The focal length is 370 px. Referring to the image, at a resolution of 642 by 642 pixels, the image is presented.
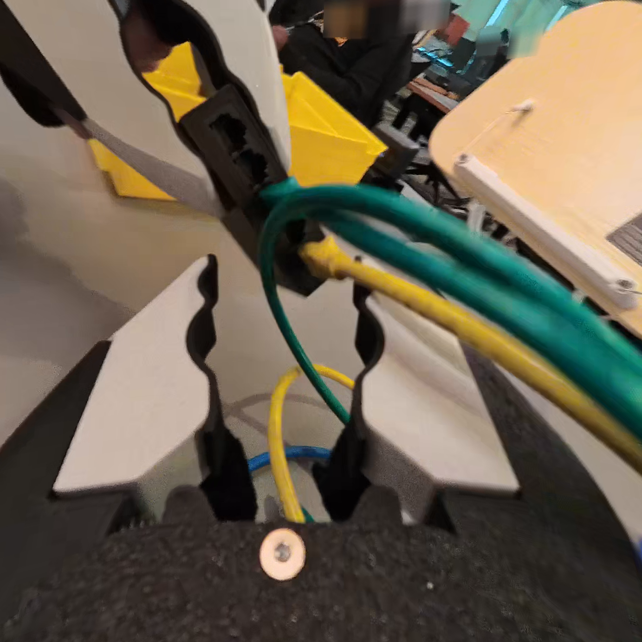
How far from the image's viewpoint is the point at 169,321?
95mm

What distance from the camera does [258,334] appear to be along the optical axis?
0.919ft

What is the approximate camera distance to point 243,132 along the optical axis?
13.1cm

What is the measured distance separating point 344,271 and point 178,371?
0.056 metres

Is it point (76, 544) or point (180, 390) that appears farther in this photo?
point (180, 390)

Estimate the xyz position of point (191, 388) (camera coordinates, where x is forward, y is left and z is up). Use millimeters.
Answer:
(78, 28, -14)

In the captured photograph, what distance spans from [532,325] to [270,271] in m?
0.104

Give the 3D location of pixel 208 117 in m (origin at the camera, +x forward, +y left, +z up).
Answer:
(0.123, 0.040, 0.072)

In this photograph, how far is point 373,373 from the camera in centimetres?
8.5

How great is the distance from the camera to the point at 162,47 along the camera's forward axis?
155mm

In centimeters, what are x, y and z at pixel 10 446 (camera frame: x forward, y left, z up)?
(6.4, 5.6, -2.2)

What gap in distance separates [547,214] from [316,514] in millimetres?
347

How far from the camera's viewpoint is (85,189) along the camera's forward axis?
29.4 cm

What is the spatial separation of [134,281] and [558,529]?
0.872ft

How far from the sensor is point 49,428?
6.8cm

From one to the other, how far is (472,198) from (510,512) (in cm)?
42.0

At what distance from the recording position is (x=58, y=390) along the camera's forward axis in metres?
0.075

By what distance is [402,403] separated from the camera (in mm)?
79

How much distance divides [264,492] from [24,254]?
214mm

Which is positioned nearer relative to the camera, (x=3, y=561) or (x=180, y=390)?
(x=3, y=561)
